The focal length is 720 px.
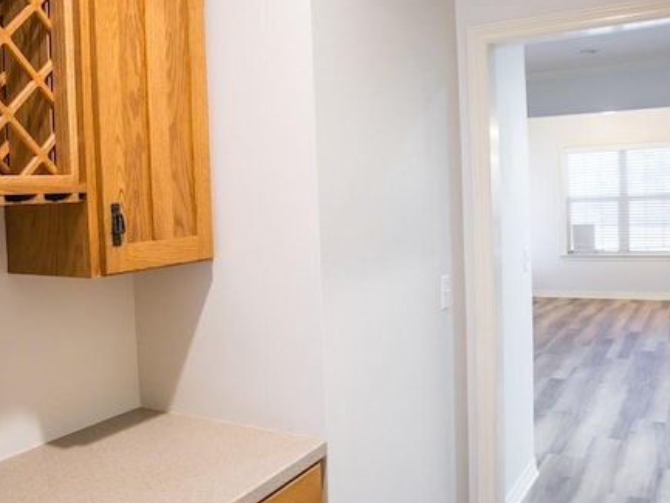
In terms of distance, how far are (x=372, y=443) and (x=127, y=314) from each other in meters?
0.77

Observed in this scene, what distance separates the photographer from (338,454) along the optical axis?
71.3 inches

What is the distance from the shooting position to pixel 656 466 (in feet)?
12.7

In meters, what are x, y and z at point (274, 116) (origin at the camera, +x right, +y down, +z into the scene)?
(-0.15, -0.33, 1.74)

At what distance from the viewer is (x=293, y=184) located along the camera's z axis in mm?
1728

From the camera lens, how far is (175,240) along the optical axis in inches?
66.3

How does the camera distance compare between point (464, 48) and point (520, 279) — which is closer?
point (464, 48)

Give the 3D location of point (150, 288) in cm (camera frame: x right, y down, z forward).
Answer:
(-51, 10, 196)

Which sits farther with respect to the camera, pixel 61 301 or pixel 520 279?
pixel 520 279

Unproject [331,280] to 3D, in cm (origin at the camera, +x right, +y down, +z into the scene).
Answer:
(-1, 7, 176)

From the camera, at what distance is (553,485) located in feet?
12.0

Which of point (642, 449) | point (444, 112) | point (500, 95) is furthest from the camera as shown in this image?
point (642, 449)

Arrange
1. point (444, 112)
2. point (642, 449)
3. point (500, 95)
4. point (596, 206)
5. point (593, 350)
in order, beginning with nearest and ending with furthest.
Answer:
1. point (444, 112)
2. point (500, 95)
3. point (642, 449)
4. point (593, 350)
5. point (596, 206)

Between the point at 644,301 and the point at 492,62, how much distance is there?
314 inches

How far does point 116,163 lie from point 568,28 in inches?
65.8

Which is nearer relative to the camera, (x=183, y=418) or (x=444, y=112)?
(x=183, y=418)

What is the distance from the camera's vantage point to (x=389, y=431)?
6.81 ft

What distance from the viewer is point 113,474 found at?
1.56 meters

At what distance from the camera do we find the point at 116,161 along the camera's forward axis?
4.90 ft

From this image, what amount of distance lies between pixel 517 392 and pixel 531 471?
19.0 inches

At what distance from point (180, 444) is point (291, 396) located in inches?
11.5

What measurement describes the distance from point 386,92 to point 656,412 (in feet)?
12.2

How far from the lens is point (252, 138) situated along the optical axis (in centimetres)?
176
